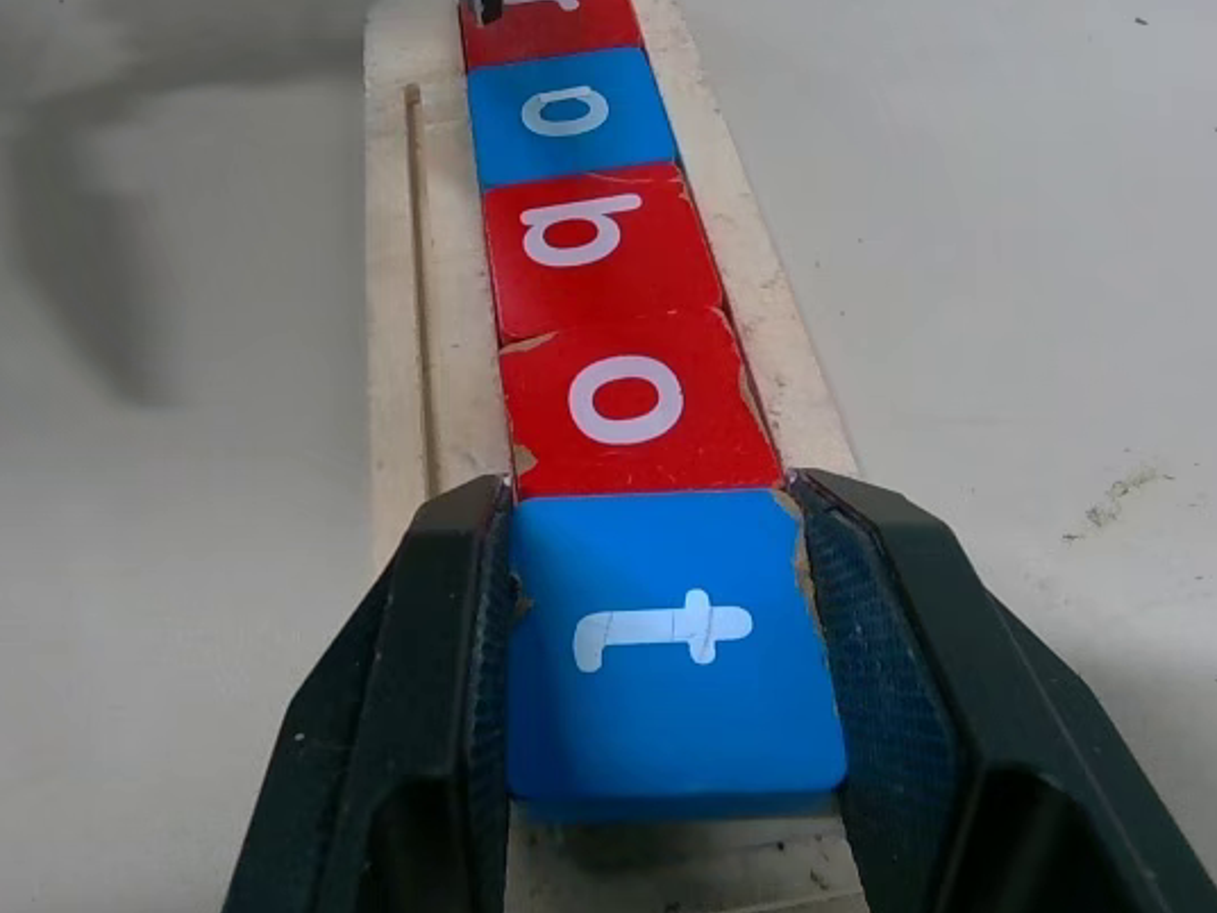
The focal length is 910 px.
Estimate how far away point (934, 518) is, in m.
0.08
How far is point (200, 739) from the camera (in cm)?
10.3
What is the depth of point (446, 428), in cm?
11.8
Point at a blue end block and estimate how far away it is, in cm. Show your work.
Position in the image: (670, 666)
Opposite edges: (667, 495), (679, 815)
Apparent size = √((679 - 667)² + (815 - 495)²) = 320 px
Real size ≈ 3.1 cm
Depth = focal length × real size / apparent size = 910 × 3.1 / 320 = 8.8 cm
